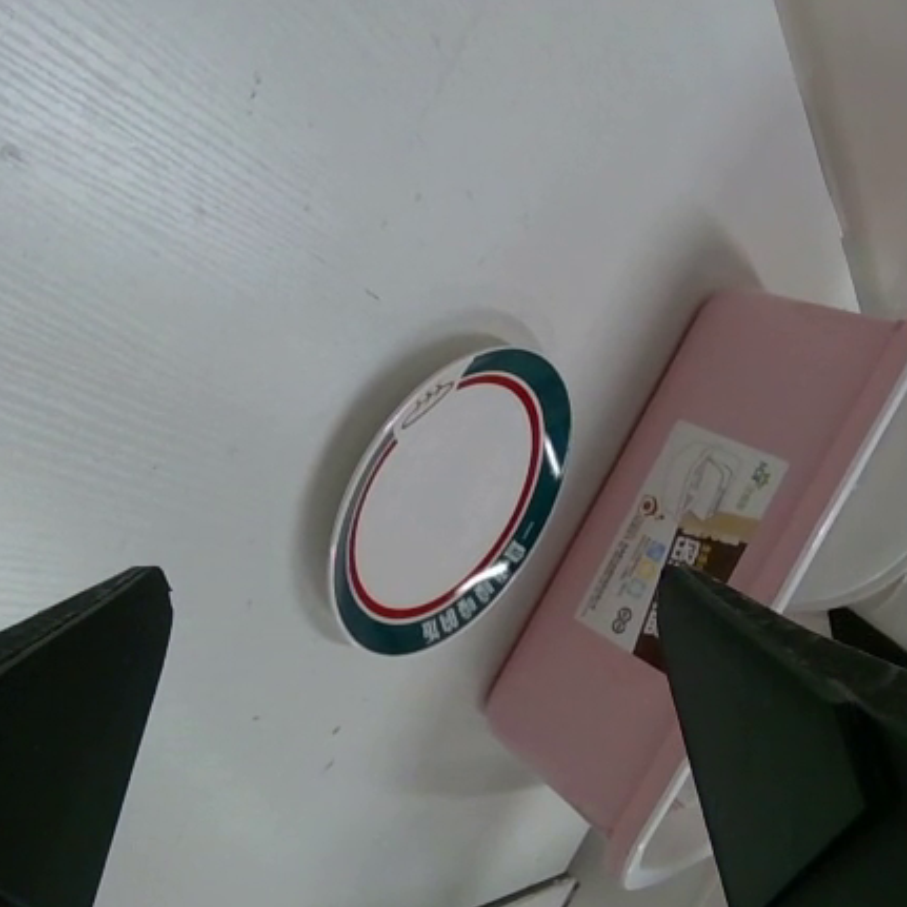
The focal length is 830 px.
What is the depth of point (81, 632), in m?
0.116
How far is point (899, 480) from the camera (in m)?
0.466
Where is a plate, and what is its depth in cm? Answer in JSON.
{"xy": [449, 497], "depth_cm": 44.0}
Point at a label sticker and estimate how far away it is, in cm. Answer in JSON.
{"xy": [708, 493], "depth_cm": 52.0}
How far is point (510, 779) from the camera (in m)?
0.693
